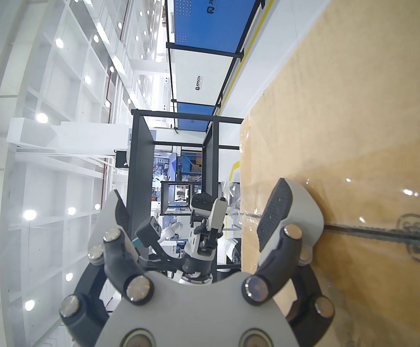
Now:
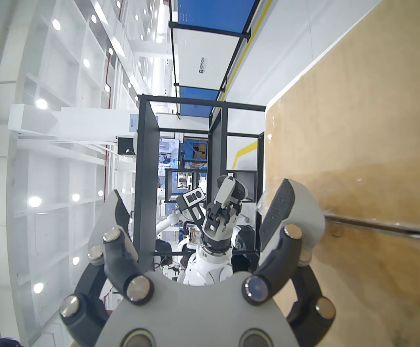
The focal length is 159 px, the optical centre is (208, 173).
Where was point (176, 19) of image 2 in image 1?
[173, 40]
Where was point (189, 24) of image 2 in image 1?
[185, 44]
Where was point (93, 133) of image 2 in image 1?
[92, 147]
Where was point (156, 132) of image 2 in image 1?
[150, 145]
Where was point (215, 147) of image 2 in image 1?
[208, 159]
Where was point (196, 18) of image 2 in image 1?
[193, 40]
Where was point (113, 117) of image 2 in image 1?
[111, 131]
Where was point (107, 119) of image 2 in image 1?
[105, 133]
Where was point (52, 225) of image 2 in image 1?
[46, 240]
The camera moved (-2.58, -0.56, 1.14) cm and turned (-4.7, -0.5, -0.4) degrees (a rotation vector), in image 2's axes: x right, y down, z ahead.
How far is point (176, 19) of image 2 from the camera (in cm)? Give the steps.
In image 1: (173, 40)
Lens distortion: too large to triangulate
Estimated depth: about 179.6 cm
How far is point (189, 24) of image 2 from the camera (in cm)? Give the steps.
In image 1: (185, 44)
Lens distortion: too large to triangulate
Estimated depth: about 185.7 cm
